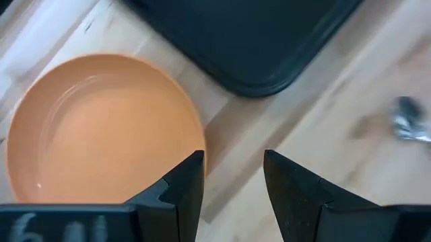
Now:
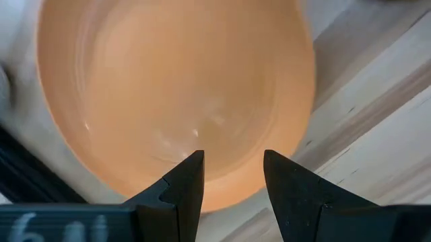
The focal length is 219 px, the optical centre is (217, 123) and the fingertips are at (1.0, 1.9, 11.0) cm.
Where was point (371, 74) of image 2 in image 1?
[244, 144]
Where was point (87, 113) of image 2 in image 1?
[42, 178]
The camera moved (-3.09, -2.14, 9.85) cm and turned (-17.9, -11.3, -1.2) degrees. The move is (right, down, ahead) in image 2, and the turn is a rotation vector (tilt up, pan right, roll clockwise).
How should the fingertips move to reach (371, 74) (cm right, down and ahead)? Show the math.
Same point in image 1: (244, 144)
Lens distortion: small
Without the rotation = (244, 144) rotated by (17.9, 11.3, 1.2) degrees = (291, 75)
Parallax in x = 291 - 371 = -80 px
Pixels from centre = 291 - 217 = 74 px
Depth = (focal length × move right - pixels from centre × move ahead) / parallax = (219 × (-3.09) - 74 × 9.85) / (-80) = (-676.71 - 728.9) / (-80) = -1405.61 / (-80) = 17.6 cm
Right of the camera ≈ 12.6 cm
Down from the camera ≈ -3.9 cm
Offset = (right, down, depth) - fingertips = (12.6, -3.9, 17.6) - (1.0, 1.9, 11.0) = (11.6, -5.8, 6.6) cm
Is that point where the fingertips would close? no
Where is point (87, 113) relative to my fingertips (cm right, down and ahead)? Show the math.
Same point in image 1: (42, 178)
Lens distortion: small, but the point shifts too little to triangulate reliably
Depth by eye ≈ 23.8 cm
Right of the camera ≈ -14.3 cm
Down from the camera ≈ -1.0 cm
Offset = (right, down, depth) - fingertips = (-14.3, -1.0, 23.8) - (1.0, 1.9, 11.0) = (-15.3, -2.9, 12.8) cm
Is that point where the fingertips would close? no
